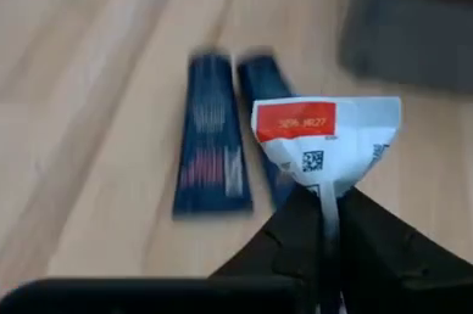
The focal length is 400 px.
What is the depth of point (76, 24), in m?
0.285
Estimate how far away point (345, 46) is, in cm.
28.0
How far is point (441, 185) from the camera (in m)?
0.258
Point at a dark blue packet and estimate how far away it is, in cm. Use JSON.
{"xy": [212, 183], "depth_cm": 22.6}
